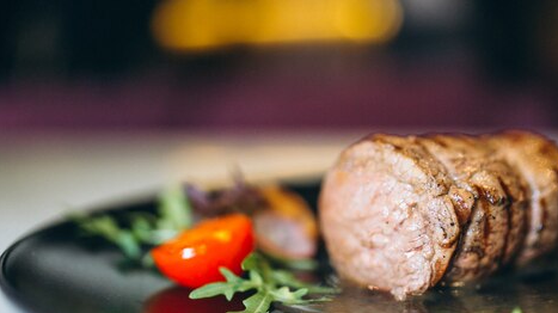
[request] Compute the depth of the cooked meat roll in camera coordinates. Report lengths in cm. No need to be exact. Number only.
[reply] 32
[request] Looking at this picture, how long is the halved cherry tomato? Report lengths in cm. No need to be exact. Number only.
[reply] 3
